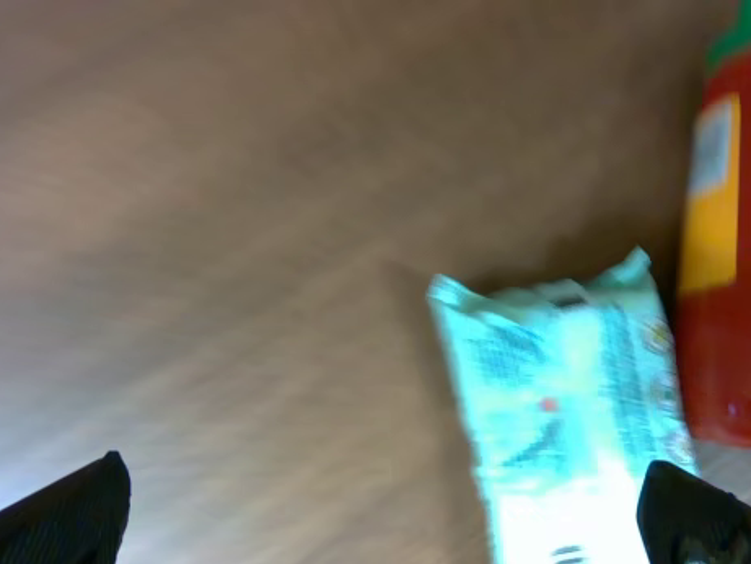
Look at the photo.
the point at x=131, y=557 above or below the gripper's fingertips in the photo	below
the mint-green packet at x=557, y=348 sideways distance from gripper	right: 6 cm
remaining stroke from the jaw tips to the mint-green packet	9 cm
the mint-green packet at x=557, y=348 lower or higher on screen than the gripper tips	higher
